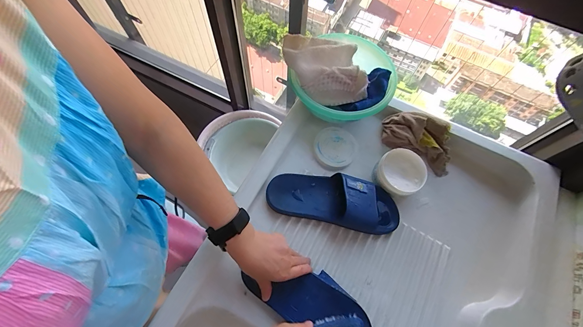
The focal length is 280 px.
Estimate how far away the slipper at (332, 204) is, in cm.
54.6
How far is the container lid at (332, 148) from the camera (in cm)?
61.0
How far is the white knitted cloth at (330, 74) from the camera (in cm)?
58.5
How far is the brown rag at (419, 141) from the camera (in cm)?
62.4
